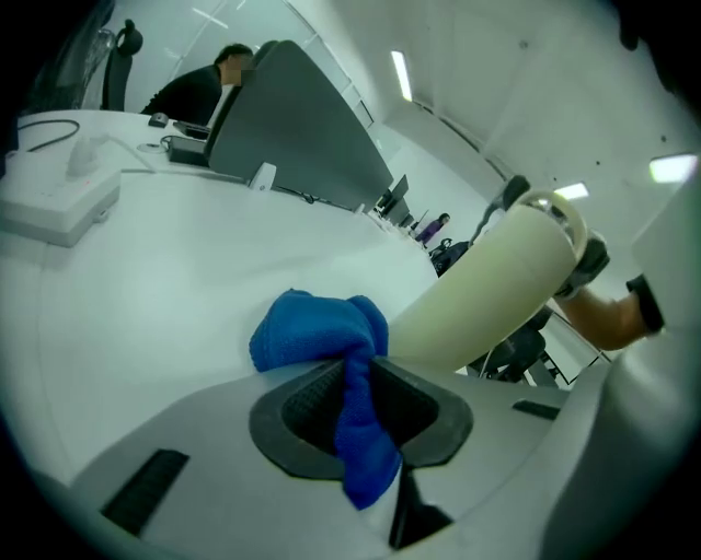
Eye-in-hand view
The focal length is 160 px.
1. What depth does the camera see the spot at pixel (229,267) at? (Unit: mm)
137
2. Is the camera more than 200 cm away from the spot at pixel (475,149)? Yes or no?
yes
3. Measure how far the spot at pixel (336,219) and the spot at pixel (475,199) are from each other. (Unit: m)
4.098
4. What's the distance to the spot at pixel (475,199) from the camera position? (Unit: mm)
3022
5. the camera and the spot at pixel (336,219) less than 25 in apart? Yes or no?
yes
